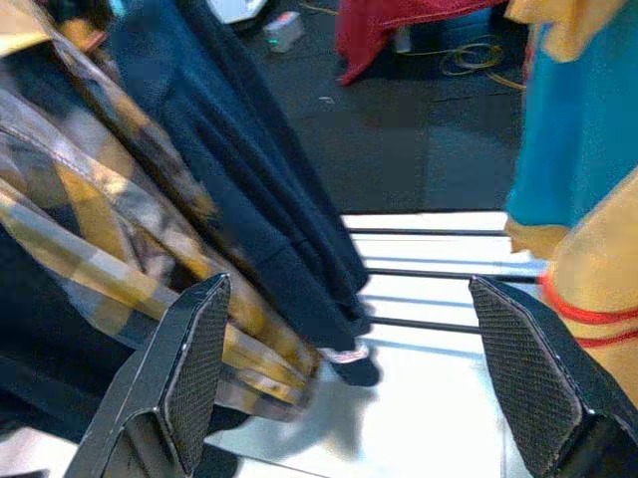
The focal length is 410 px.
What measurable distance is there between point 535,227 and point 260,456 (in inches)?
27.09

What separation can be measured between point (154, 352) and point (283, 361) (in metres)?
0.547

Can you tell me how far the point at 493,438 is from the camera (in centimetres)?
73.0

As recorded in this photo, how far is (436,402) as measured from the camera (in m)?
0.797

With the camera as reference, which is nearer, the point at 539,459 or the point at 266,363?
the point at 539,459

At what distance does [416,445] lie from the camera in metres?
0.761

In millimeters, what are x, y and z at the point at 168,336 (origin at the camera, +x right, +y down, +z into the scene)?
(-30, 20, 81)

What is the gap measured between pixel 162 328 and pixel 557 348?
78mm

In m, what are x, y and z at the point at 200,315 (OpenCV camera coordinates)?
(-0.026, 0.017, 0.087)

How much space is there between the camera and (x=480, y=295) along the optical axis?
4.18 inches

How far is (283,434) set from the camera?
0.846 meters

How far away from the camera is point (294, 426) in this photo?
851 millimetres

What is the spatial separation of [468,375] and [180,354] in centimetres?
84.2

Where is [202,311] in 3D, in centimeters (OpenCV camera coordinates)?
(-2.5, 1.7, 8.8)

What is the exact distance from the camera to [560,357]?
74 mm

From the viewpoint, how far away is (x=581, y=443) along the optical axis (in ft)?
0.220

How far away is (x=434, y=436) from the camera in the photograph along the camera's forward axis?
76.2 cm

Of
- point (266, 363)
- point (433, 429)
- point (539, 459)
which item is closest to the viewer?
point (539, 459)

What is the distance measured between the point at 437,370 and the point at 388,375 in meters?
0.101

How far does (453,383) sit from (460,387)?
0.59 inches

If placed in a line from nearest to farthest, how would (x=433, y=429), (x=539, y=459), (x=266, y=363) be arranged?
(x=539, y=459), (x=266, y=363), (x=433, y=429)

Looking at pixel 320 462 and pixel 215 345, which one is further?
pixel 320 462

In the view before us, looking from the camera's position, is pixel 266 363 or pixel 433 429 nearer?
pixel 266 363
